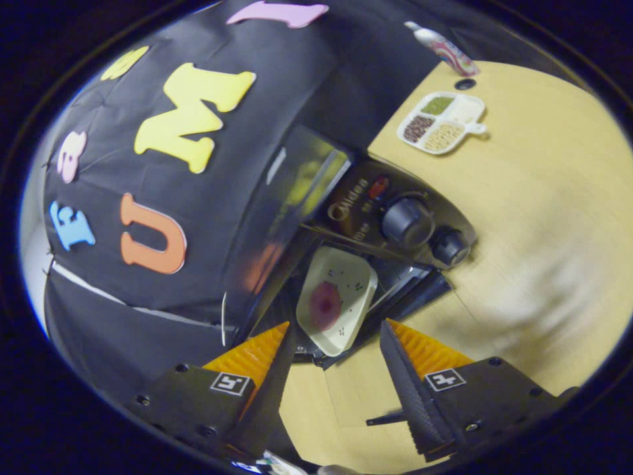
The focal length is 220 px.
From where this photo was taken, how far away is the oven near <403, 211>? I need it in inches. Around 4.7 in.
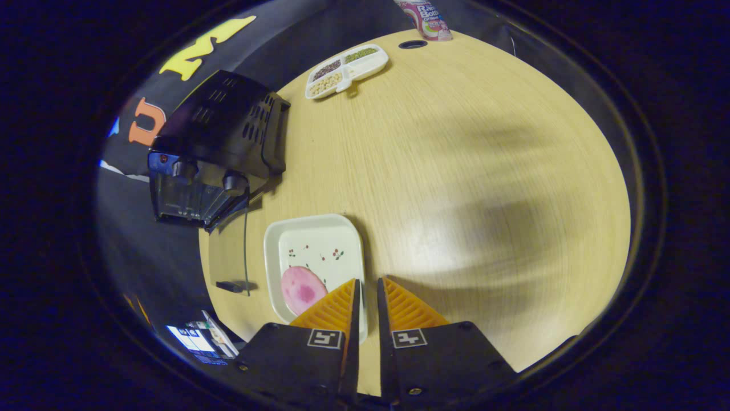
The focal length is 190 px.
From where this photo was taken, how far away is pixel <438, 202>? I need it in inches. Around 5.2 in.
